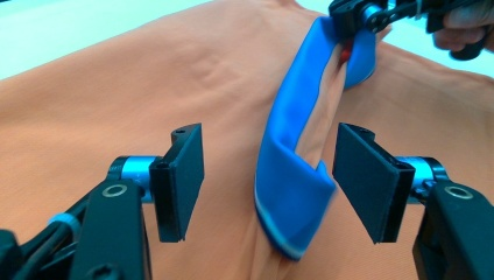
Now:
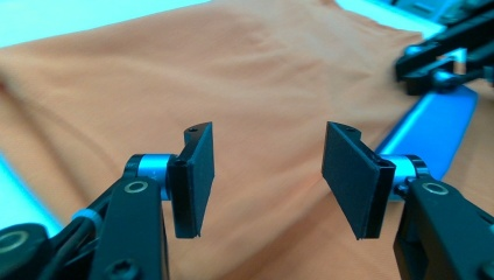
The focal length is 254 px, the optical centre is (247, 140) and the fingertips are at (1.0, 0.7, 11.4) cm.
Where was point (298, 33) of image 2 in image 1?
[253, 53]
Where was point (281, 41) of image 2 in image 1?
[233, 68]
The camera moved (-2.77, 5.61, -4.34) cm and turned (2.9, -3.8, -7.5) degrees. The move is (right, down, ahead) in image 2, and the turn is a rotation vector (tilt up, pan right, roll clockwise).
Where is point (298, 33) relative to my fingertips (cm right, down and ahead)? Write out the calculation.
Match in image 1: (253, 53)
Lens distortion: small
Without the rotation = (253, 53) rotated by (-2.9, 3.8, 7.5) degrees = (280, 69)
Disparity in y = 69 - 33 = 36 px
Pixels from centre = 69 - 140 = -71 px
Depth = (focal length × move down - pixels from centre × move ahead) / disparity = (254 × 5.61 - (-71) × (-4.34)) / 36 = (1424.94 - 308.14) / 36 = 1116.8 / 36 = 31.0 cm
Right of the camera = (x - centre x) × depth / focal length = (298 - 247) × 31.0 / 254 = 6.2 cm
Down from the camera = (y - centre y) × depth / focal length = (33 - 140) × 31.0 / 254 = -13.1 cm
Offset = (right, down, depth) - fingertips = (6.2, -13.1, 31.0) - (1.0, 0.7, 11.4) = (5.2, -13.8, 19.6) cm
If I closed now, would that point be between the fingertips? no
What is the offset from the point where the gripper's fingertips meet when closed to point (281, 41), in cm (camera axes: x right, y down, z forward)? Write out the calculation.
Match in image 1: (233, 68)
Lens distortion: small
Without the rotation = (233, 68) rotated by (-2.9, 3.8, 7.5) degrees = (258, 82)
Disparity in y = 82 - 41 = 41 px
Pixels from centre = 82 - 140 = -58 px
Depth = (focal length × move down - pixels from centre × move ahead) / disparity = (254 × 5.61 - (-58) × (-4.34)) / 41 = (1424.94 - 251.72) / 41 = 1173.22 / 41 = 28.6 cm
Right of the camera = (x - centre x) × depth / focal length = (281 - 247) × 28.6 / 254 = 3.8 cm
Down from the camera = (y - centre y) × depth / focal length = (41 - 140) × 28.6 / 254 = -11.1 cm
Offset = (right, down, depth) - fingertips = (3.8, -11.1, 28.6) - (1.0, 0.7, 11.4) = (2.8, -11.8, 17.2) cm
If I closed now, would that point be between the fingertips? no
